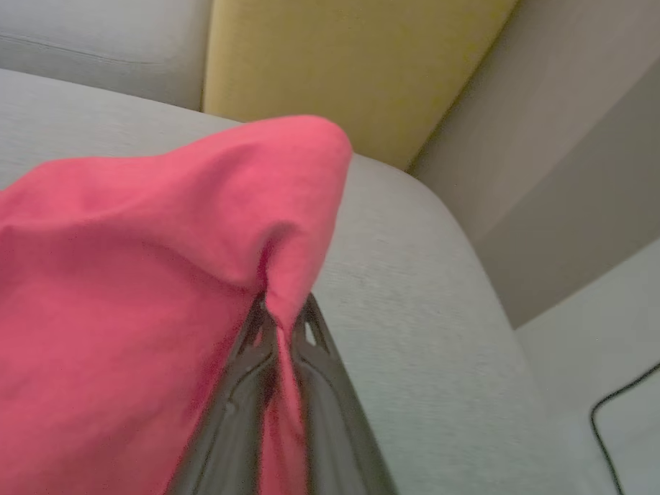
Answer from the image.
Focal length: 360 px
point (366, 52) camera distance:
40.7 cm.
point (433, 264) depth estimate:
34.3 cm.
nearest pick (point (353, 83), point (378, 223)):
Point (378, 223).
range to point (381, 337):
24.8 cm.
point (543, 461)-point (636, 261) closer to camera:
Point (543, 461).
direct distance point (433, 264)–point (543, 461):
16.8 cm.
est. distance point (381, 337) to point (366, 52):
31.7 cm.
